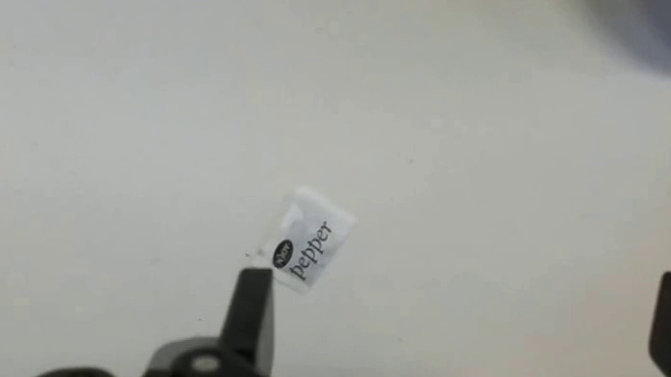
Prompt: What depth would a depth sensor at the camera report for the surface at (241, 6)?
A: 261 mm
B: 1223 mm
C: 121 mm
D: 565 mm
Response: A

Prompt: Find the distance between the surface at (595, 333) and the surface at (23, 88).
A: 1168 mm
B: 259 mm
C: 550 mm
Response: B

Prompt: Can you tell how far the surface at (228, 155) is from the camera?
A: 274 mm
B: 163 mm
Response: A

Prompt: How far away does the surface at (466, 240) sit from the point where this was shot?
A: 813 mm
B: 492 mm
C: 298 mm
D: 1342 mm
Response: C

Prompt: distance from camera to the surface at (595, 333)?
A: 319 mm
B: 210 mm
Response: A

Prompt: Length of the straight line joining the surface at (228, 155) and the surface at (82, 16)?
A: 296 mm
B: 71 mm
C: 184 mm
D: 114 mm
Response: B

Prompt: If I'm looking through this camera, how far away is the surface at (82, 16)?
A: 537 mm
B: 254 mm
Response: B

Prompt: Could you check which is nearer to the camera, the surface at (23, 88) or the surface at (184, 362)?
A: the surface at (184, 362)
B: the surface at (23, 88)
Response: A

